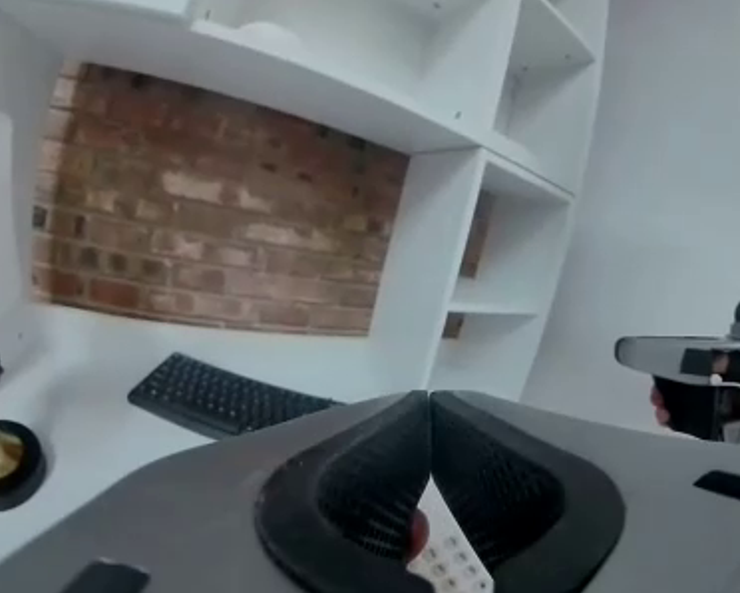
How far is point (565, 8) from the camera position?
45.6cm

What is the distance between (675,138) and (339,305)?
105.7cm

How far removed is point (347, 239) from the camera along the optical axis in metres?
0.69

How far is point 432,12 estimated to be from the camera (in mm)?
467

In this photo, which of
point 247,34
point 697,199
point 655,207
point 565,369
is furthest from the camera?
point 565,369

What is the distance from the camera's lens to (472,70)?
1.299 ft

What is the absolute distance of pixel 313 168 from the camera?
0.61 m

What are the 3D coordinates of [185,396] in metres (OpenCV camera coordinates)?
(-0.301, 0.169, 0.466)

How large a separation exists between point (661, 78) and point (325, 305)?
120.1 centimetres

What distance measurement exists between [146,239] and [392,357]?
549mm

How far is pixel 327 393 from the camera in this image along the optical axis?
1.904ft

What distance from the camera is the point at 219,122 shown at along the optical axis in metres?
0.51

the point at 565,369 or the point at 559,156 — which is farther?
the point at 565,369

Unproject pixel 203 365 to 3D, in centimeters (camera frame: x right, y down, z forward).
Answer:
(-30.8, 13.2, 54.1)

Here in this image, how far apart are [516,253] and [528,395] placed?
2.060 ft

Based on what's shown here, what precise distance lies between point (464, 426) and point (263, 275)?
2.059 feet

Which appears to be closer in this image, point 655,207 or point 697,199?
point 697,199

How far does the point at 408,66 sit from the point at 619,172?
71.7cm

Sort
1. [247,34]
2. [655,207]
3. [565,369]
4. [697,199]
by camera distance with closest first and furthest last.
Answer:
[247,34] < [697,199] < [655,207] < [565,369]

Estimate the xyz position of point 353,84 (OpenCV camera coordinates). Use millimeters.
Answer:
(-27, -247, 303)

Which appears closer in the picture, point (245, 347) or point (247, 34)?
point (247, 34)

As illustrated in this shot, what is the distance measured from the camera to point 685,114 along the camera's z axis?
465mm

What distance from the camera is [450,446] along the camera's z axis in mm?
100
